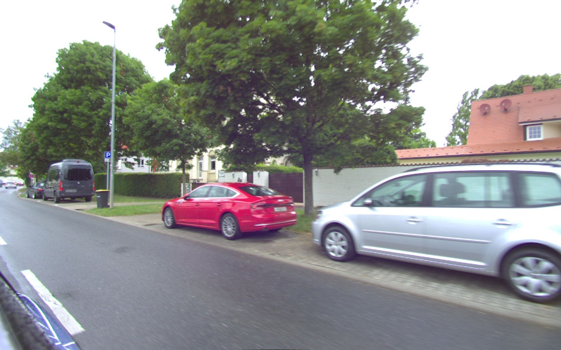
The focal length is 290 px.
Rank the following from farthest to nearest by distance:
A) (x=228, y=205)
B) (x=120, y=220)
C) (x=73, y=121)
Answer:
(x=73, y=121) > (x=120, y=220) > (x=228, y=205)

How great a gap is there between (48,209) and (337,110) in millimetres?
16335

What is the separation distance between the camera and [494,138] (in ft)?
79.0

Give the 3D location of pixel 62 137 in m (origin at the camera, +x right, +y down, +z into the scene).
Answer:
(-15.46, -2.60, 21.11)

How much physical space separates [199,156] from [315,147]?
8.96m

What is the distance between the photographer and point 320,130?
9.24 meters

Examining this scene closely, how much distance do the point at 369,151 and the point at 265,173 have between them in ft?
31.9

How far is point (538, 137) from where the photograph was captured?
23951 millimetres

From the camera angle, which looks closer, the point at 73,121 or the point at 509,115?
the point at 73,121

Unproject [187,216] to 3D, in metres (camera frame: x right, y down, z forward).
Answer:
(-2.47, 1.15, 8.10)

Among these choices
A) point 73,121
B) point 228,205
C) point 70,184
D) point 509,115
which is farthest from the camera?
point 509,115

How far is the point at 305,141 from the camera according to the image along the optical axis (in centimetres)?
904

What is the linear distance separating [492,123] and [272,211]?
26478 mm

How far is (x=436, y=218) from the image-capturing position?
160 inches

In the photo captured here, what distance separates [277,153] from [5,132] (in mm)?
63363

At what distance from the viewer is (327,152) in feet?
31.8

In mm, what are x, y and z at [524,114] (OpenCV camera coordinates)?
(19704, -4615, 23156)

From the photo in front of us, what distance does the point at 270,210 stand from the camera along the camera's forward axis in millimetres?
6781

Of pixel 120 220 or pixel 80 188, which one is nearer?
pixel 120 220

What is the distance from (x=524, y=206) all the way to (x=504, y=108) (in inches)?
1091

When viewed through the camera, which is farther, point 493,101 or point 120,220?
point 493,101

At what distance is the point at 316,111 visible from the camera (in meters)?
7.68

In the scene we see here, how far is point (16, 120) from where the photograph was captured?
53151 millimetres
